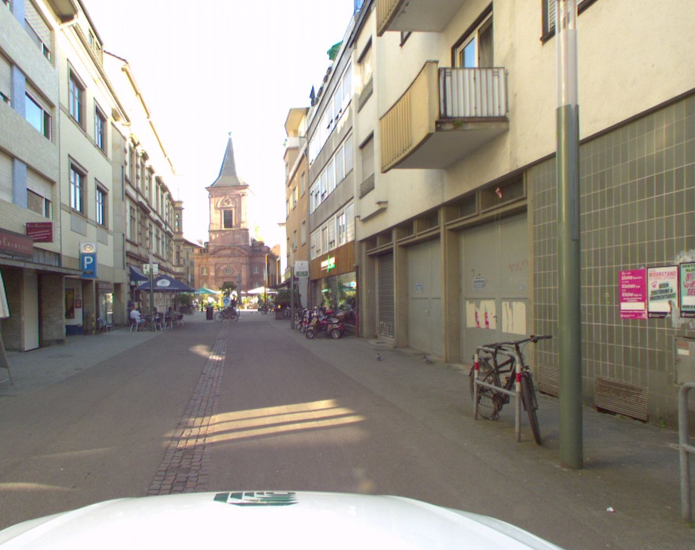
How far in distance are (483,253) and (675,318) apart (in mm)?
5305

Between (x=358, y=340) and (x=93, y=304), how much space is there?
12.5 meters

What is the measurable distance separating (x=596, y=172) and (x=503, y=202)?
2.36 metres

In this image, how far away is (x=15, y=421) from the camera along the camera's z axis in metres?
5.71

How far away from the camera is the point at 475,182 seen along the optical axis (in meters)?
10.8

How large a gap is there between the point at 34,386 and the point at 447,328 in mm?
9072

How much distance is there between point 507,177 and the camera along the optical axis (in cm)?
987

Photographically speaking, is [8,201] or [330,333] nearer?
[8,201]

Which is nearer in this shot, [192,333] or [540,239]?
[540,239]

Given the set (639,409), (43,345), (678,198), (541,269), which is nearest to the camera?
(678,198)

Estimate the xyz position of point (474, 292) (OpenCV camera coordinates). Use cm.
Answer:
(267, 40, 1186)

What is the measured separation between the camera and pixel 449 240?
41.0 ft

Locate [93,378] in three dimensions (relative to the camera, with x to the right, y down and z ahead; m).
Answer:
(-5.21, 2.09, 9.34)

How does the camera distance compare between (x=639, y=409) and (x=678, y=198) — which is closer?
(x=678, y=198)

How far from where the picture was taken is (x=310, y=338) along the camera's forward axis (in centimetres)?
1977

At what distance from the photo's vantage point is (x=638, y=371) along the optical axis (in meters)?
6.88

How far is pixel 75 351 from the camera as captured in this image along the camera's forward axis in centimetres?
1418

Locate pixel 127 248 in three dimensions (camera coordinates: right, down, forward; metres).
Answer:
(-13.65, -1.69, 29.02)

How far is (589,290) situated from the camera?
7703 mm

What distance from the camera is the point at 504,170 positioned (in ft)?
32.0

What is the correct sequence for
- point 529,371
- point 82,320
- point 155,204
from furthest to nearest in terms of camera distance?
point 155,204 > point 82,320 > point 529,371

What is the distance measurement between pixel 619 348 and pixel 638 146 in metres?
2.46

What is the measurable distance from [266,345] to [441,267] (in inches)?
297
